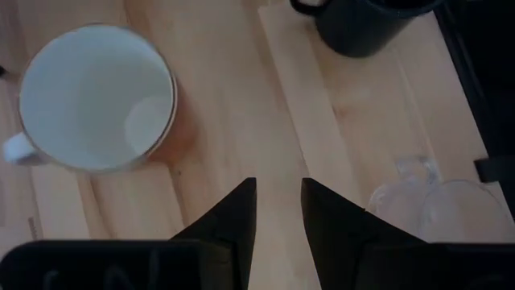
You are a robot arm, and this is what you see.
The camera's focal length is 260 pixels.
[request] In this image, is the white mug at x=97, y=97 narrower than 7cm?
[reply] no
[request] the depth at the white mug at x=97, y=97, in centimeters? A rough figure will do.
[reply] 16cm, roughly.
